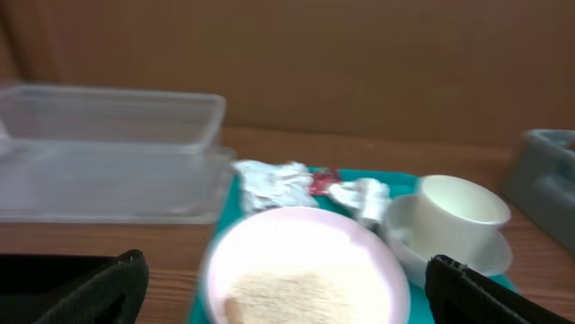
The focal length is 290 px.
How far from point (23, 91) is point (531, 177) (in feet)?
2.451

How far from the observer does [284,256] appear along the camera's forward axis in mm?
303

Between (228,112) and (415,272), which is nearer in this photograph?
(415,272)

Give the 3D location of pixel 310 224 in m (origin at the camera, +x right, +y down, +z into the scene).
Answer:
(0.025, 0.070, 0.331)

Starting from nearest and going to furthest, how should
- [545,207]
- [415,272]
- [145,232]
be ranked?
[415,272] < [145,232] < [545,207]

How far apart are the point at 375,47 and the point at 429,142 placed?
0.225 meters

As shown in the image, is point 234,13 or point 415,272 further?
point 234,13

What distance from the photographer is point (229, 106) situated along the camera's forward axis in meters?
0.601

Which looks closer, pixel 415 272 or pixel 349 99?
pixel 415 272

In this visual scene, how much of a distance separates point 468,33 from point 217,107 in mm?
463

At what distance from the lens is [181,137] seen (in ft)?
1.575

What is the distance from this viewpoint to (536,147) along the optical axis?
39.9 cm

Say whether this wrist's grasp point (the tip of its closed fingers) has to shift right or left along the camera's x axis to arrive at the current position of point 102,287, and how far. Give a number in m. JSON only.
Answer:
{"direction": "left", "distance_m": 0.046}

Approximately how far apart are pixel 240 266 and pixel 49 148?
0.974ft

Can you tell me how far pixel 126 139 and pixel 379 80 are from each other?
47.0 centimetres

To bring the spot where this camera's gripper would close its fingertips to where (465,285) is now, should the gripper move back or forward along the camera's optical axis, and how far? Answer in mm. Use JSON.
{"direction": "back", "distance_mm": 20}

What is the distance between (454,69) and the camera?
1.816 feet

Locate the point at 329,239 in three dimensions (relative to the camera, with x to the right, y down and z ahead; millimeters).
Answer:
(45, 84, 320)

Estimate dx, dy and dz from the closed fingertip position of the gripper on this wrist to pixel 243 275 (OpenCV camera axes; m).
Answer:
(-0.042, 0.074, 0.182)

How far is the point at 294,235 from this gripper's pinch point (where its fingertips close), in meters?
0.233

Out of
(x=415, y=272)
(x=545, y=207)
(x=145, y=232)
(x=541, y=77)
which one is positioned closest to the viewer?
(x=415, y=272)

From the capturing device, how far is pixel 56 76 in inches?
22.99

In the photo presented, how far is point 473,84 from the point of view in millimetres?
566

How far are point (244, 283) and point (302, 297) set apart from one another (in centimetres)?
5.5

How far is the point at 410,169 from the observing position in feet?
1.631

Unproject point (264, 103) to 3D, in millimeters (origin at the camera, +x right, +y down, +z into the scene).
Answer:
(-48, -121, 594)

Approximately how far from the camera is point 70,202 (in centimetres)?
35.4
